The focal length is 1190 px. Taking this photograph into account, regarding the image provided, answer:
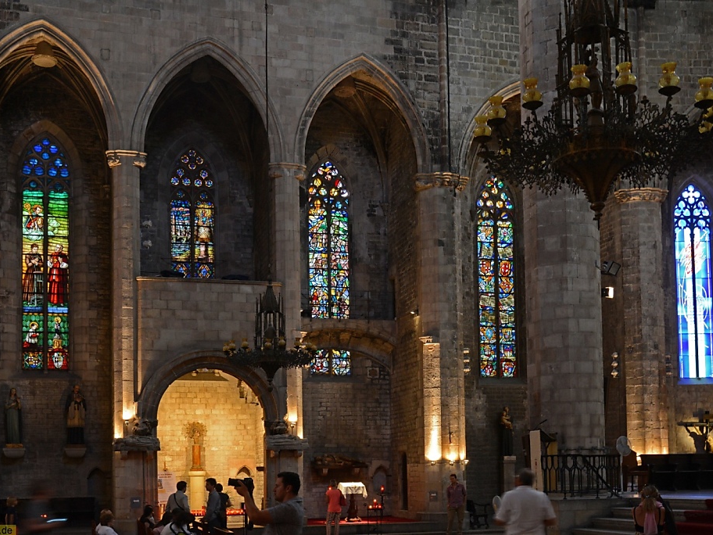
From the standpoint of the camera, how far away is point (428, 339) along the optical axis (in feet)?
77.2

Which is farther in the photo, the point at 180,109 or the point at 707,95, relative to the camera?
the point at 180,109

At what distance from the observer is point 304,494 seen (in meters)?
24.3

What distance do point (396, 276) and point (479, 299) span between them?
91.8 inches

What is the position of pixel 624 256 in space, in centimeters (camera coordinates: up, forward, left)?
(21, 2393, -536)

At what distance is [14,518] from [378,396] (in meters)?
9.30

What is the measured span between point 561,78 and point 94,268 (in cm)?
1367

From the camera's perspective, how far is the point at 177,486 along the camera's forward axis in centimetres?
1573

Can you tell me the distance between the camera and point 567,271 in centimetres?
1587

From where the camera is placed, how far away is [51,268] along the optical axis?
2414cm

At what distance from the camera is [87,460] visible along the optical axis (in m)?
23.4

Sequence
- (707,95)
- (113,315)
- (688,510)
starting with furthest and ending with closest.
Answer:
(113,315) → (688,510) → (707,95)

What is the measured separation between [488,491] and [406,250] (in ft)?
18.2

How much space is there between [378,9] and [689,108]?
21.7 ft

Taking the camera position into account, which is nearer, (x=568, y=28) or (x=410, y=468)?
(x=568, y=28)

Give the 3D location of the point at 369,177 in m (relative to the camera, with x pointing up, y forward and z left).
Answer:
(2.00, 26.52, -0.29)

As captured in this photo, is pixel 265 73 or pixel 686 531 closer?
pixel 686 531

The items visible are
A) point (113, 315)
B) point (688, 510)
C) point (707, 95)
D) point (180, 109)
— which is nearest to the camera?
point (707, 95)

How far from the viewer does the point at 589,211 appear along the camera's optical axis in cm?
1616

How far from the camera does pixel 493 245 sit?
27.4 metres

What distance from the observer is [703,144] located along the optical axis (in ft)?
41.4

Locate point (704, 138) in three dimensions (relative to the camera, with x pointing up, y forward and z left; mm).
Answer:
(1364, 12620, -3664)

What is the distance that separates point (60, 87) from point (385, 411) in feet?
31.7
